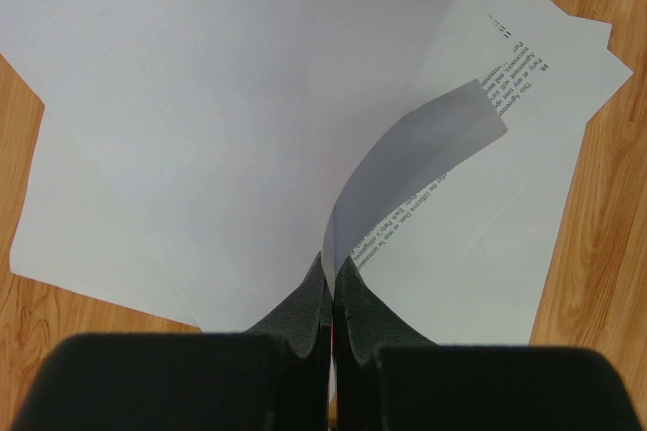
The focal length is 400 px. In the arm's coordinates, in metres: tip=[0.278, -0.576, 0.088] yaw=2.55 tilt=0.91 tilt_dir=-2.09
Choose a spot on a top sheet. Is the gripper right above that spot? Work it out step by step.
Top sheet: at (417, 145)
Spot straight below the gripper: (348, 252)
Offset right in the picture ≈ 0.037 m
Offset up in the picture ≈ 0.058 m
Picture right, in the arm's axes = (cos(yaw), sin(yaw)) = (cos(2.55), sin(2.55)) = (-0.830, 0.558)
Picture up, in the arm's axes = (-sin(yaw), cos(yaw)) = (-0.558, -0.830)
Move = offset right * picture right + offset up * picture up = 0.037 * (-0.830, 0.558) + 0.058 * (-0.558, -0.830) = (-0.063, -0.027) m
Goal = tip + move = (0.278, -0.576) + (-0.063, -0.027) = (0.215, -0.603) m
Length of the move = sqrt((-0.063)^2 + (-0.027)^2) = 0.069 m
Lined up (within 0.02 m)? 0.069 >= 0.02, so no
